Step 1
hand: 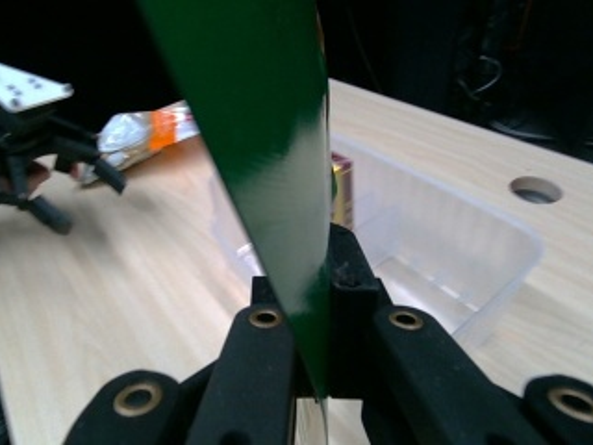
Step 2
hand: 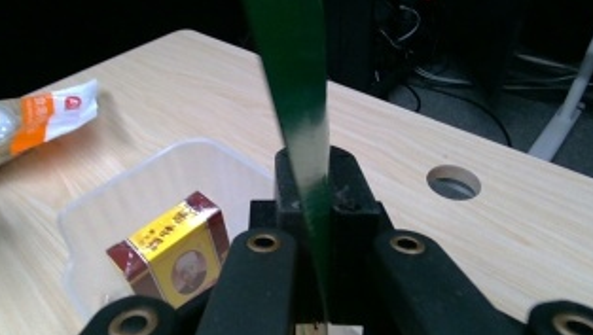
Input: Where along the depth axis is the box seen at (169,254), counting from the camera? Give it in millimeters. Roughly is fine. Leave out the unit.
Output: 209
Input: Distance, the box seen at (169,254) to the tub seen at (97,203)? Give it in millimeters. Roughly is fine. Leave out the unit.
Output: 118
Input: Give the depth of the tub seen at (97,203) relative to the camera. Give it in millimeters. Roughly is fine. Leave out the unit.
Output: 293
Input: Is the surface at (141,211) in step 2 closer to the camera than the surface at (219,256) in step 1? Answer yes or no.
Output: yes
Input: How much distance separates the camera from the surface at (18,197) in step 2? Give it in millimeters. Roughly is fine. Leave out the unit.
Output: 418
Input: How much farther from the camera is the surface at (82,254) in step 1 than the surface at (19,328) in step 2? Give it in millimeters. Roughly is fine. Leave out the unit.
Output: 113
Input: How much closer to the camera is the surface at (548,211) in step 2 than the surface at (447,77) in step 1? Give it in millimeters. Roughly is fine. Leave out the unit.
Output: 1047
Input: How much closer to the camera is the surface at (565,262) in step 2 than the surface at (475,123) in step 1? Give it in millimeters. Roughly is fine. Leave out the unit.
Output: 1333
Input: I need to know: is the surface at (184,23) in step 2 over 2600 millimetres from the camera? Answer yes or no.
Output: no
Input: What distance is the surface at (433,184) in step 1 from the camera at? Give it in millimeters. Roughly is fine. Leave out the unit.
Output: 320
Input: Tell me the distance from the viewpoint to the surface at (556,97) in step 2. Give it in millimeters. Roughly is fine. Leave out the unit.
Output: 1637
